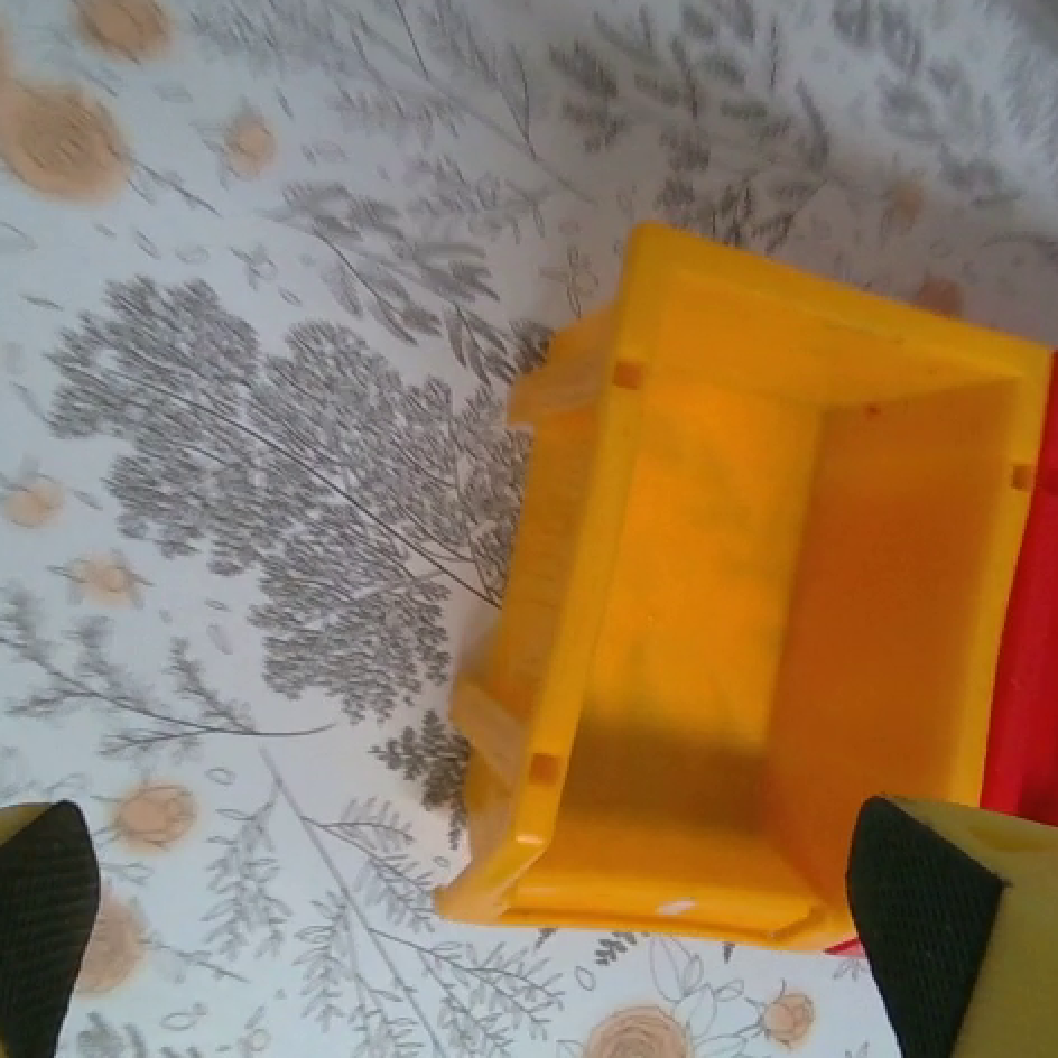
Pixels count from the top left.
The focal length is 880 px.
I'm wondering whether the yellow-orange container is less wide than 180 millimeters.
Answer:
yes
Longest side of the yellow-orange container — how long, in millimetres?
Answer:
183 millimeters
